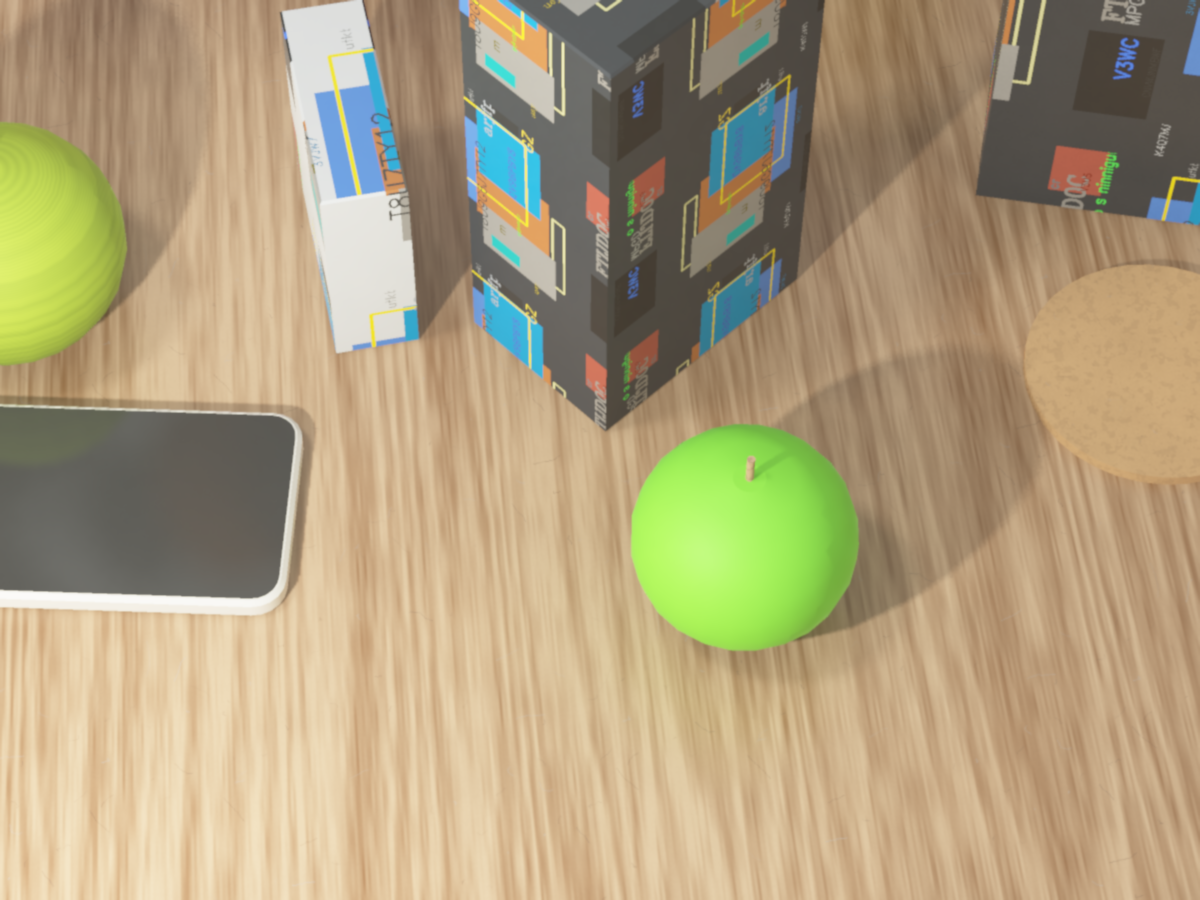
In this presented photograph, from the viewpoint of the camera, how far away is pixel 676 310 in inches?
37.48

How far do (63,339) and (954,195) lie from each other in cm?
31.4

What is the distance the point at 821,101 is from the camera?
1.054 m

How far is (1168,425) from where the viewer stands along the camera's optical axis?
3.177 feet

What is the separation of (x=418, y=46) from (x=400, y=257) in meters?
0.143

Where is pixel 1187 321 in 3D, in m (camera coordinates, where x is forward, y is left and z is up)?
(0.993, -0.200, 0.044)

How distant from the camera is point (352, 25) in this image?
3.169 feet

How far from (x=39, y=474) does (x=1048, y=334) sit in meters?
0.340

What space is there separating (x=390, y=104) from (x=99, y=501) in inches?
7.79

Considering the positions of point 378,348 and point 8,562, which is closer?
point 8,562

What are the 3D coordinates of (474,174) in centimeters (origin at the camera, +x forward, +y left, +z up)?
(92.8, 4.0, 8.7)

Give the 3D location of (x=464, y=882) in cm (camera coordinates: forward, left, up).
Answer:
(87.6, 4.1, -13.0)

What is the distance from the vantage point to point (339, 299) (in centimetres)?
96.4

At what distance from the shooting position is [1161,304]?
99.7 centimetres

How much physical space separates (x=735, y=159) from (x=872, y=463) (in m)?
0.117

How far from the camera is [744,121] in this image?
2.967ft

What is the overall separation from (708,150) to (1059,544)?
0.175 meters

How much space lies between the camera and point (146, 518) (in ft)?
3.083

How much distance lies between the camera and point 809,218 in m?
1.023
